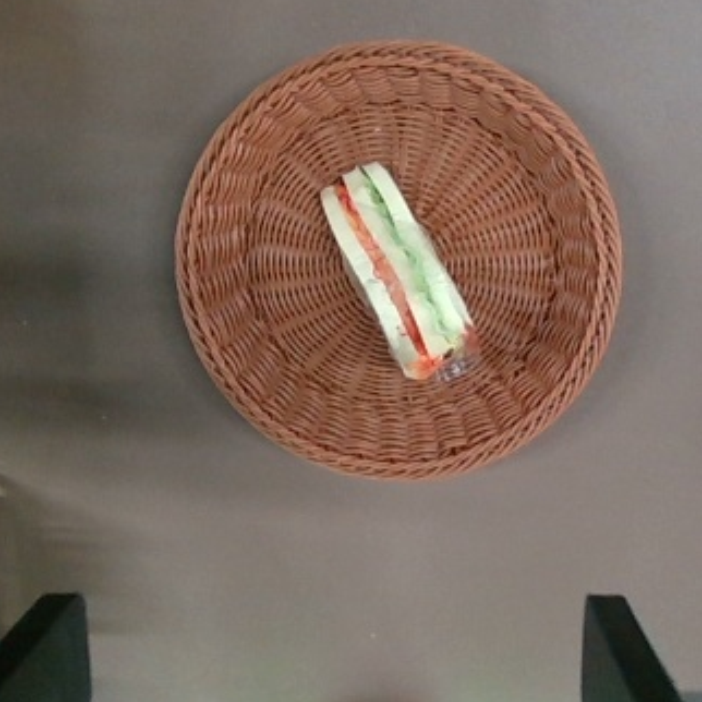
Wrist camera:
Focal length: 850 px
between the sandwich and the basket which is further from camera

The basket.

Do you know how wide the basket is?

Approximately 29.5cm.

